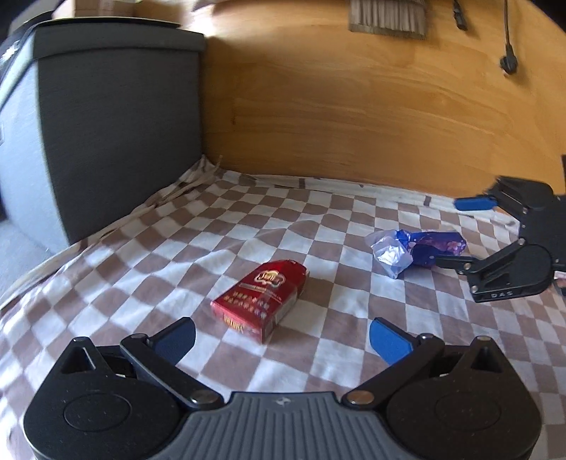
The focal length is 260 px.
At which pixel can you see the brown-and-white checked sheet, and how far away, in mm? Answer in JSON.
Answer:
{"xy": [248, 226], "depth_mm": 377}

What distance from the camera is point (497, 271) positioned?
0.579 ft

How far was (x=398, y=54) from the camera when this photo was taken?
0.309 metres

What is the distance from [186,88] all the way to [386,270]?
47.3cm

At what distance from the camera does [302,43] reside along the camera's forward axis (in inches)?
13.86

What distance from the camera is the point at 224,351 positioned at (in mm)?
203

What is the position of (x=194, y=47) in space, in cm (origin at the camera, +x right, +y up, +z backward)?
(-17.2, 41.1, -37.0)

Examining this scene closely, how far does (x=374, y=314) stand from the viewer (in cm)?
23.9

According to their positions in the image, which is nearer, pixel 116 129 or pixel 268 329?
pixel 268 329

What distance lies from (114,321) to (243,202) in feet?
0.985

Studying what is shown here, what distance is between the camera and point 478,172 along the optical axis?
36.2cm

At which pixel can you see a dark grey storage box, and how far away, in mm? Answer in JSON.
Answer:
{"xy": [106, 124], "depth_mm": 283}

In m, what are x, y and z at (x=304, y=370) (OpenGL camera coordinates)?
(0.017, -0.086, -0.190)

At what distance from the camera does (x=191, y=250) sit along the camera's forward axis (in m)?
0.324

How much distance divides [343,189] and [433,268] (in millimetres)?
235

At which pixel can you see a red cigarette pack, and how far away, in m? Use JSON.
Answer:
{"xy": [261, 300], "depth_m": 0.220}

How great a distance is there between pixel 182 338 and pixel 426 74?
490 mm

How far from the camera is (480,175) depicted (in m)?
0.363

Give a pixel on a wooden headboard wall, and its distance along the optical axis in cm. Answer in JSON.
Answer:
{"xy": [354, 106], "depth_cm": 39.1}

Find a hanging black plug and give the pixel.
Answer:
[508,64]

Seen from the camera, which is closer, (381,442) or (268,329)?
(381,442)

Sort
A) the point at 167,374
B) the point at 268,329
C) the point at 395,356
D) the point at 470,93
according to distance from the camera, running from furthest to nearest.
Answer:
the point at 470,93, the point at 268,329, the point at 395,356, the point at 167,374
